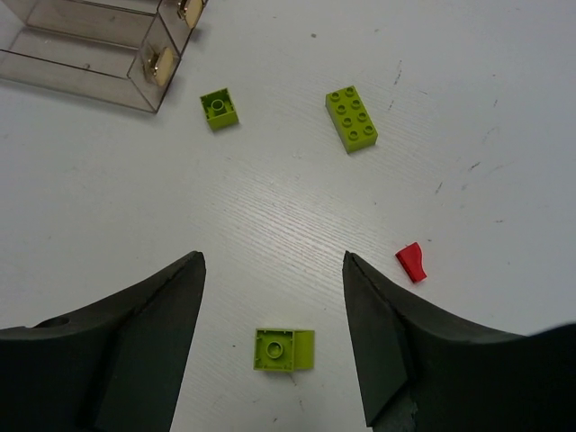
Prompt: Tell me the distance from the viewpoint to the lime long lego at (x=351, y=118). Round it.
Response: 36 centimeters

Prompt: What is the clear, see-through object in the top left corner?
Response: A transparent container

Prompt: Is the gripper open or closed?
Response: The gripper is open.

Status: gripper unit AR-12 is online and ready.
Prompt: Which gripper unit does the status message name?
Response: AR-12

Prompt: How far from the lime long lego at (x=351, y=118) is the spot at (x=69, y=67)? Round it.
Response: 29 centimeters

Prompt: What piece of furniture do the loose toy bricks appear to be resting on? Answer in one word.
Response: Table

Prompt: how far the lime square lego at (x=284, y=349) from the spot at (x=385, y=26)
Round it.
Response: 37 centimeters

